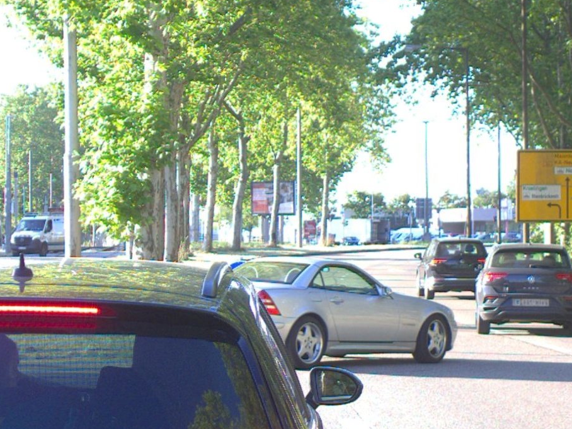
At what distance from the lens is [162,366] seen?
4891 millimetres

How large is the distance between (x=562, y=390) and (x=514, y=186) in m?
45.4

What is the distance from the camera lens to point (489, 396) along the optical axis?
70.0ft

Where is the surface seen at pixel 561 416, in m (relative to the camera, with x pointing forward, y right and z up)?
(18.77, 2.39, -1.74)

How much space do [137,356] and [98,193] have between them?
35865 millimetres

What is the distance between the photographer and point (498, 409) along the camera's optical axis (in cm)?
1962

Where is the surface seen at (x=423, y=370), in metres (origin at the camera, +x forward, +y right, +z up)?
(25.03, 1.58, -1.79)

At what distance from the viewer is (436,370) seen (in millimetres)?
25192

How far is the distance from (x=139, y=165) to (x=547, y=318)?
9.23 meters

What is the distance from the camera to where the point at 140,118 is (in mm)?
41203

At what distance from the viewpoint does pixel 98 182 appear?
40.7 meters

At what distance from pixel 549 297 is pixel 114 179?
990cm

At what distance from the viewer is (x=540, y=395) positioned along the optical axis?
2121 centimetres

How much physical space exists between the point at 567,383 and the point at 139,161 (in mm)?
18526

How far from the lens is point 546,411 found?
19.5 meters

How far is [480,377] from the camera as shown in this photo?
24.1 meters

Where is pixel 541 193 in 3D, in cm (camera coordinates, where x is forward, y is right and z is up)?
(6775, 797, 64)

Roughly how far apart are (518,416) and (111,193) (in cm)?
2279
